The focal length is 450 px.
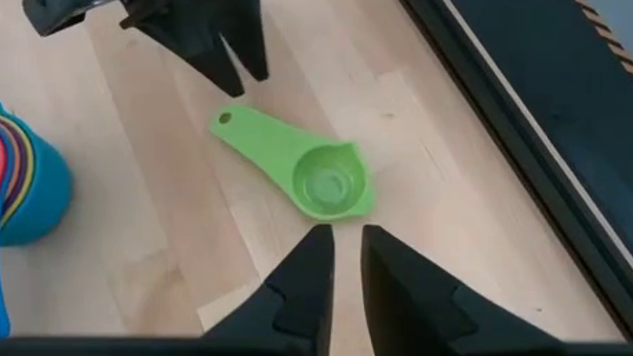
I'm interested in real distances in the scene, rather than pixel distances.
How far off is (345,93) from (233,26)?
98 millimetres

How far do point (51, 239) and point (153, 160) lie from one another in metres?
0.089

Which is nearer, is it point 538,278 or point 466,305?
point 466,305

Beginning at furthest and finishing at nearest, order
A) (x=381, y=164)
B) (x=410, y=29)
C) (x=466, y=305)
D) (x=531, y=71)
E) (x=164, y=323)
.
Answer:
(x=531, y=71) > (x=410, y=29) > (x=381, y=164) > (x=164, y=323) > (x=466, y=305)

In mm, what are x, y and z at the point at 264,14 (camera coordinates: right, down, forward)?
(-43, -134, 362)

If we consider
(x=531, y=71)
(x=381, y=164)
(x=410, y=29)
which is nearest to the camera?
(x=381, y=164)

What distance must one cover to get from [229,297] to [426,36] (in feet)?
0.804

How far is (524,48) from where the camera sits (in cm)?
121.2

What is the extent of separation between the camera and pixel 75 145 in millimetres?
330

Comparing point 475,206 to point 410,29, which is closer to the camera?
point 475,206

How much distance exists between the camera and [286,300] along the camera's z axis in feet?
0.215

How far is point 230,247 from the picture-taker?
309 mm

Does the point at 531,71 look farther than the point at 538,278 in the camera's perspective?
Yes

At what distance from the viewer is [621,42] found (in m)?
1.256

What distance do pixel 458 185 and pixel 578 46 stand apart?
1149 millimetres

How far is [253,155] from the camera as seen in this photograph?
0.311 meters

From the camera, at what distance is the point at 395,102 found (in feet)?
1.115

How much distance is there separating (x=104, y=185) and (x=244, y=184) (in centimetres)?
10.3

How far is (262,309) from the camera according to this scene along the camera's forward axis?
0.207 feet

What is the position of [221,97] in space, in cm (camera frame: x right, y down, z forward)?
(-7.3, -6.2, 34.1)

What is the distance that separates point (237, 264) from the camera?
0.306 m

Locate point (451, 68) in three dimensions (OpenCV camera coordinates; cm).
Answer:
(10.3, -8.4, 34.3)

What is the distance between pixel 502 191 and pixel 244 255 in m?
0.186
